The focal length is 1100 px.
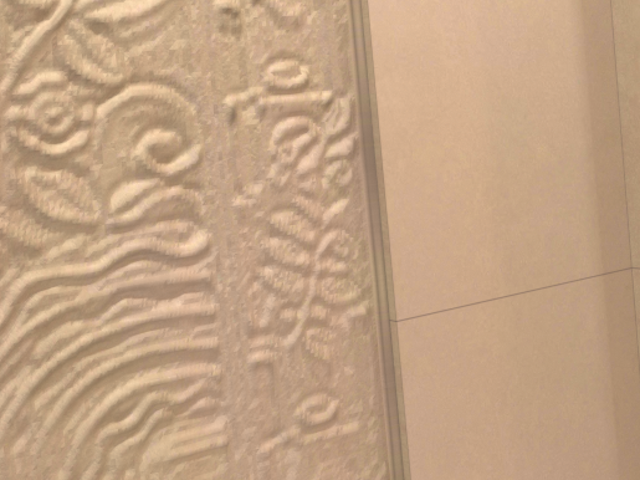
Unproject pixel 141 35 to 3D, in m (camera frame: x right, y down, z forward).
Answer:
(-0.20, -0.23, 1.23)

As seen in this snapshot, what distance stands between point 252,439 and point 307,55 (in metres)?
0.46

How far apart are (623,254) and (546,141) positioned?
0.73ft

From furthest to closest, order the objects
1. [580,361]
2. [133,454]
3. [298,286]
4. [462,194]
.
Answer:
[580,361] → [462,194] → [298,286] → [133,454]

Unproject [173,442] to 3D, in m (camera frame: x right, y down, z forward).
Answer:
(-0.16, 0.23, 1.28)

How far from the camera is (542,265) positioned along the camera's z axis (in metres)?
1.51

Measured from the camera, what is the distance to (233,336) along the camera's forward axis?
131 centimetres

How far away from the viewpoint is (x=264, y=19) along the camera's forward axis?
1302 millimetres

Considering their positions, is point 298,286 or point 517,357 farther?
point 517,357

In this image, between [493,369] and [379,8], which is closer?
[379,8]

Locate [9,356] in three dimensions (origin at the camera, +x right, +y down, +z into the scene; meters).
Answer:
(-0.32, 0.12, 1.18)

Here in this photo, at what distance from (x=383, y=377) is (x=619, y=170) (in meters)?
0.48

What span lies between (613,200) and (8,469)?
89 cm

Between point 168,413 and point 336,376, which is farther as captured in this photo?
point 336,376

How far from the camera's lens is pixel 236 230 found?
4.27ft

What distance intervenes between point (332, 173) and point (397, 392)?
0.29 metres

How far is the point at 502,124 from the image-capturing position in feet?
4.80

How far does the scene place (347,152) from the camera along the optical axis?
137 cm

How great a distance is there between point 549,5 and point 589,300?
0.42m

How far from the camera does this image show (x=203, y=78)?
1.27 meters

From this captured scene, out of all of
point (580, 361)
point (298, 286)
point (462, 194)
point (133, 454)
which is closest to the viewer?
point (133, 454)

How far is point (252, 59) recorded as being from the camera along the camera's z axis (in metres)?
1.30

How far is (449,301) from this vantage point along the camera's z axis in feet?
4.70
